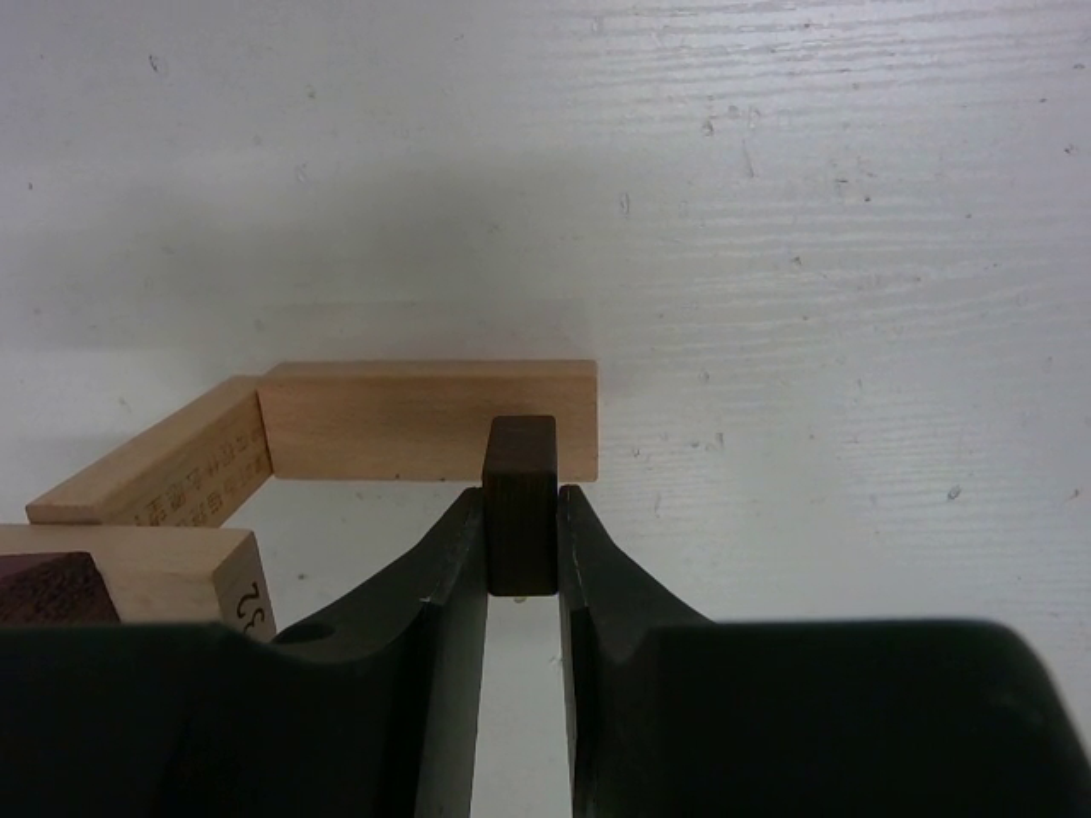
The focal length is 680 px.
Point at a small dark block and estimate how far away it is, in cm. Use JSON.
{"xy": [520, 459], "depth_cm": 13.9}
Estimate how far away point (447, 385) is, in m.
0.172
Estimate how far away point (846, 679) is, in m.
0.032
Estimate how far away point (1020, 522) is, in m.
0.190
